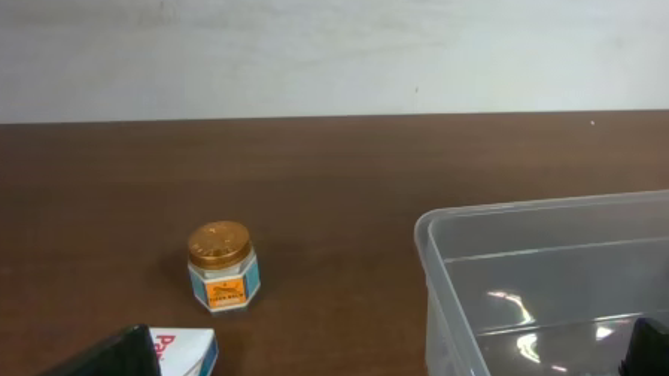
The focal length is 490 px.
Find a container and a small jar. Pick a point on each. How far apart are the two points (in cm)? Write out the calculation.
Container: pixel (549, 270), depth ~ 29.6 cm
Small jar: pixel (224, 266), depth ~ 30.5 cm
Gap across the image ~ 20.2 cm
Depth gap = 30.5 - 29.6 = 0.9 cm
Straight-line distance = sqrt(gap across the image**2 + depth gap**2) = sqrt(20.2**2 + 0.9**2) = 20.2 cm
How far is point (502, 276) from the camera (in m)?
0.290
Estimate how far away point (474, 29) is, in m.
0.600
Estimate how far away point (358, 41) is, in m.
0.585
